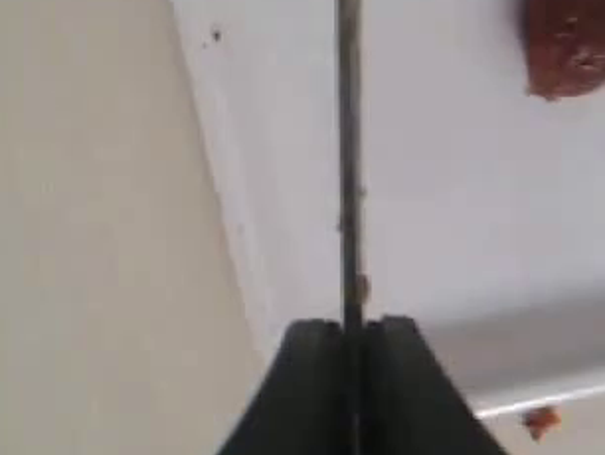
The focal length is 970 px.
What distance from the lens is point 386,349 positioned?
0.353ft

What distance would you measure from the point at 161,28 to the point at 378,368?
126 millimetres

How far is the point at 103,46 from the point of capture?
0.691ft

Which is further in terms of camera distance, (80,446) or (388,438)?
(80,446)

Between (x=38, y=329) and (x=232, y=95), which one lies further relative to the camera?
(x=38, y=329)

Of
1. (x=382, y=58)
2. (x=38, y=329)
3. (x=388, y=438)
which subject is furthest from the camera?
(x=38, y=329)

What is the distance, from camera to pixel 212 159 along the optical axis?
0.213 m

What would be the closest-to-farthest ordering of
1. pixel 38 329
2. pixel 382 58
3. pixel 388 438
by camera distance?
pixel 388 438 → pixel 382 58 → pixel 38 329

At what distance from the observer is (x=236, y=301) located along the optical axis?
226 millimetres

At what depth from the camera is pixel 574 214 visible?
218 millimetres

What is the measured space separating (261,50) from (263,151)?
2.2 cm

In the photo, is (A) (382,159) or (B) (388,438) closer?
(B) (388,438)

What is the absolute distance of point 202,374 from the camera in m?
0.233

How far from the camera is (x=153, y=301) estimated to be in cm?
22.8

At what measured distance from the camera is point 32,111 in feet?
0.708

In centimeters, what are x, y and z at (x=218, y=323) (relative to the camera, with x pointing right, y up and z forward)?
(-1.9, -2.2, 22.8)

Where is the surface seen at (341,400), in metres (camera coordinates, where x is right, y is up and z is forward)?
(0.004, -0.017, 0.102)

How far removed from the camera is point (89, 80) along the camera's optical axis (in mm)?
213

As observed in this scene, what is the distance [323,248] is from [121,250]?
1.80 inches

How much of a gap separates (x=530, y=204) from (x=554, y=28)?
0.151 feet

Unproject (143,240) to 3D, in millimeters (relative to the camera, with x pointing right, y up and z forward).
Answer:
(-36, -3, 223)

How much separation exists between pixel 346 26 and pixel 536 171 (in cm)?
5.3

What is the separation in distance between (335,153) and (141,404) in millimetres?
75
